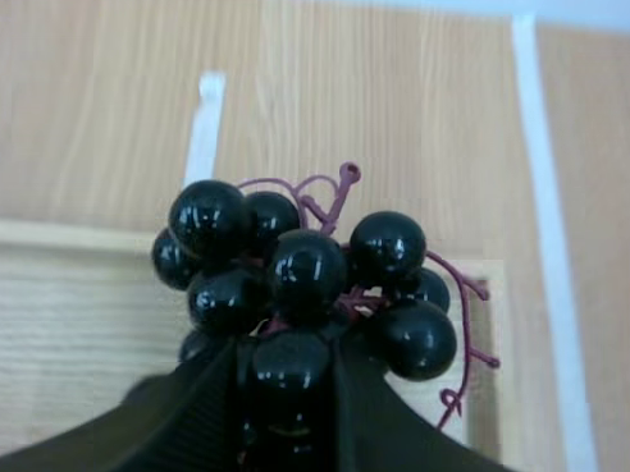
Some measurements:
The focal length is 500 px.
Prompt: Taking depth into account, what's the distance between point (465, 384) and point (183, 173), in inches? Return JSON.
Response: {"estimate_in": 5.9}

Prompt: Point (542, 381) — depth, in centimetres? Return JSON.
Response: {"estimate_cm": 20.3}

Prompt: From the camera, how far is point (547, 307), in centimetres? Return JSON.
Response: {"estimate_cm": 21.4}

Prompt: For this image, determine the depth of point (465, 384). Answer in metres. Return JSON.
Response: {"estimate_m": 0.185}

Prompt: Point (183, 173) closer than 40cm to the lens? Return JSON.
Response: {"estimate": true}

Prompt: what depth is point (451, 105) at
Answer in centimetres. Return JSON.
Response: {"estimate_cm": 24.6}

